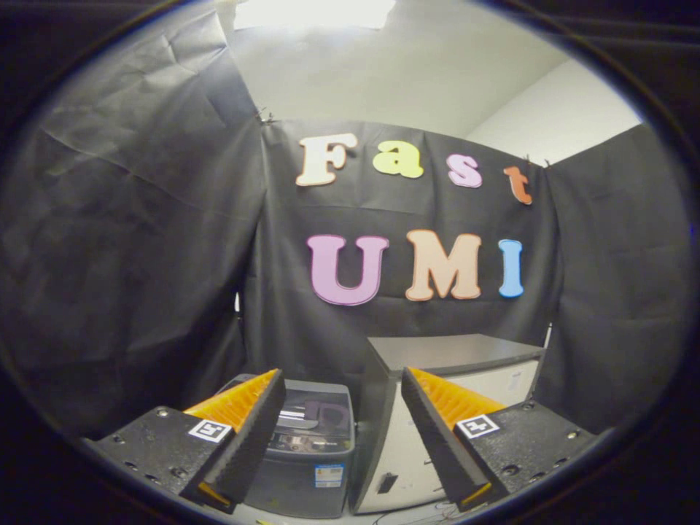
Need the closer of the small grey top-loading washing machine located at x=310, y=444 and the spot at pixel x=473, y=189 to the camera.
the small grey top-loading washing machine located at x=310, y=444

I need the actual distance from the small grey top-loading washing machine located at x=310, y=444 to the spot at pixel x=473, y=189, not the on-screen one. Round it.
approximately 1.19 metres

Find the real distance, not the image one, between the spot at pixel x=160, y=314 and the spot at pixel x=464, y=309. Round it.
approximately 0.97 metres

